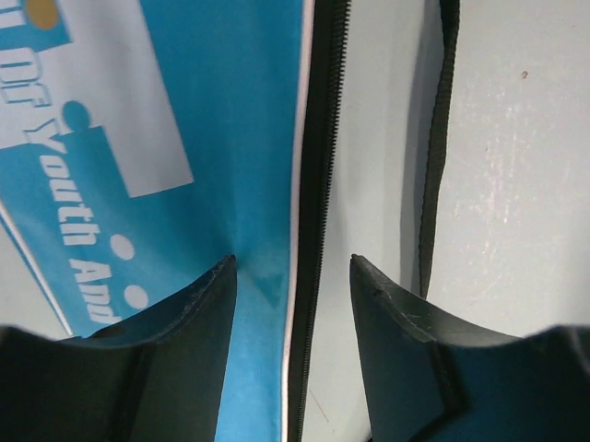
1. Given pixel (x=127, y=337) and pixel (x=142, y=109), return the one closer to the camera.
Pixel (x=127, y=337)
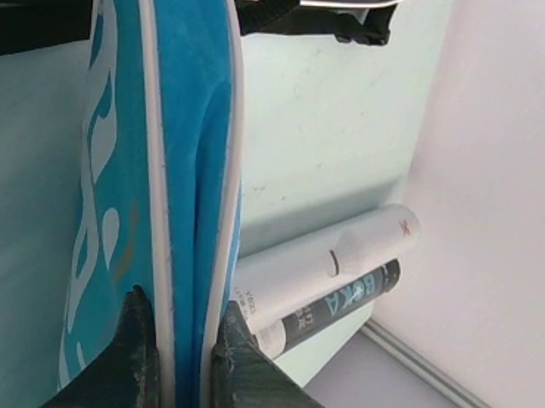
2. Given pixel (x=407, y=36) and pixel (x=171, y=360), return the one closer to the camera.
Pixel (x=171, y=360)
